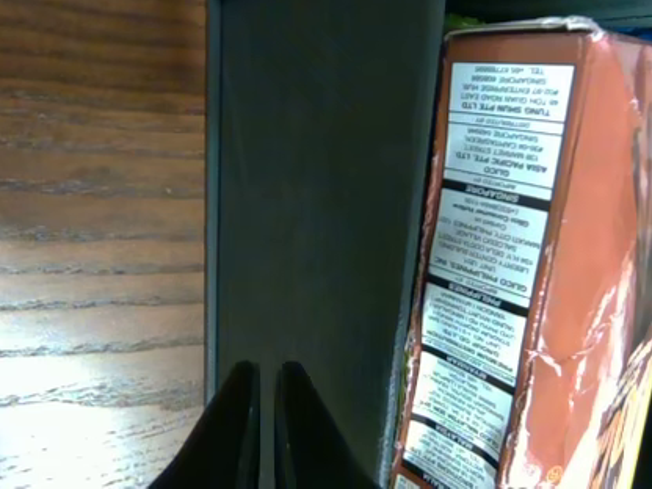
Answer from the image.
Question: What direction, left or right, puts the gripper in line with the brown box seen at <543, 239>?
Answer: Right

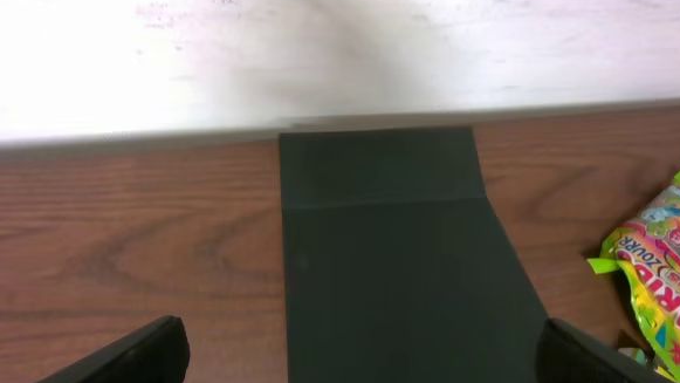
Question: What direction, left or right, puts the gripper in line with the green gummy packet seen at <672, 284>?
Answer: Right

